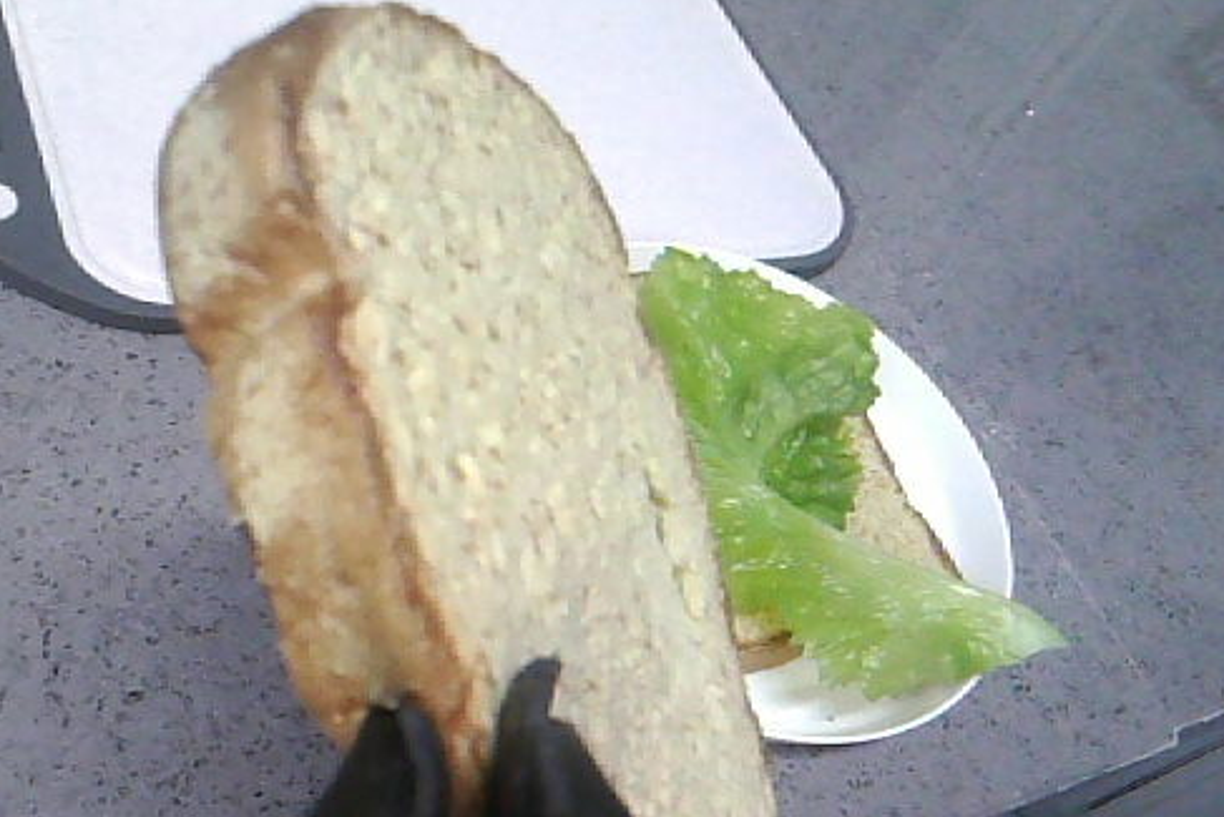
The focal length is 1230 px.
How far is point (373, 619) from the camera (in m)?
0.117
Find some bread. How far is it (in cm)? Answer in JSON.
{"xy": [448, 438], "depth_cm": 12.5}
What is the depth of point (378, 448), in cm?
11.5
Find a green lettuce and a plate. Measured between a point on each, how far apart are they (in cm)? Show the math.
Green lettuce: pixel (772, 370), depth ≈ 37.5 cm
Plate: pixel (941, 466), depth ≈ 41.8 cm
Gap across the image ≈ 7.2 cm
Depth gap = 41.8 − 37.5 = 4.3 cm
Straight-line distance = √(gap across the image² + depth gap²) = √(7.2² + 4.3²) = 8.4 cm
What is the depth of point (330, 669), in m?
0.120
